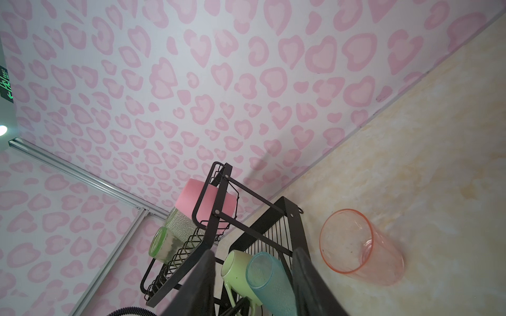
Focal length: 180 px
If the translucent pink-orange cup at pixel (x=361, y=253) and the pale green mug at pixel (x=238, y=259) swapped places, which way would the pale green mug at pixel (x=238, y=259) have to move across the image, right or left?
Right

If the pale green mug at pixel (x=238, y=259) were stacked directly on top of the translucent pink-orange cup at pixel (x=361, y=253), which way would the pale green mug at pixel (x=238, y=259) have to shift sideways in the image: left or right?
Right

